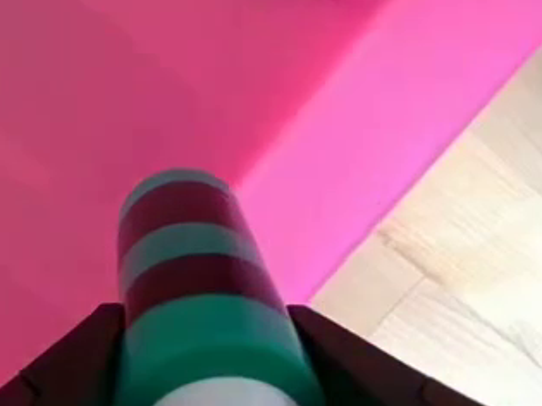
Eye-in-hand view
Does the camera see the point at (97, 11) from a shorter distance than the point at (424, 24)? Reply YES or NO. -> YES
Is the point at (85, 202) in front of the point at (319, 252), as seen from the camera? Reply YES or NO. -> NO
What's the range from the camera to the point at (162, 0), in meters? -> 0.17 m
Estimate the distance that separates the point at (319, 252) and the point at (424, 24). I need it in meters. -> 0.09 m
